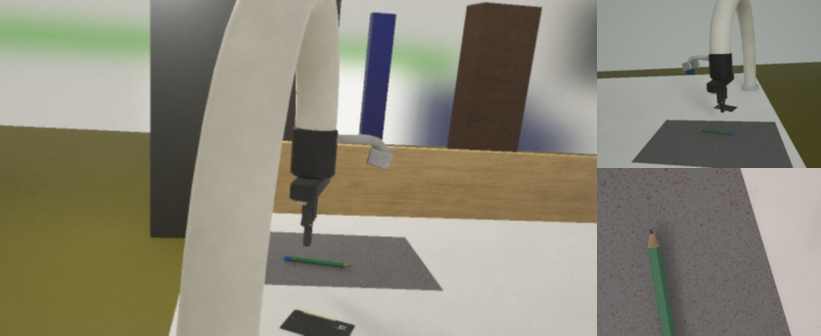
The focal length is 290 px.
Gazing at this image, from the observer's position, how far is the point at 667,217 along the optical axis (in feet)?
0.616

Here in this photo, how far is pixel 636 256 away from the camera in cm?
19.4

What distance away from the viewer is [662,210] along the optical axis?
187 millimetres

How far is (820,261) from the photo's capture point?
194 mm

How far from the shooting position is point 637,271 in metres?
0.196
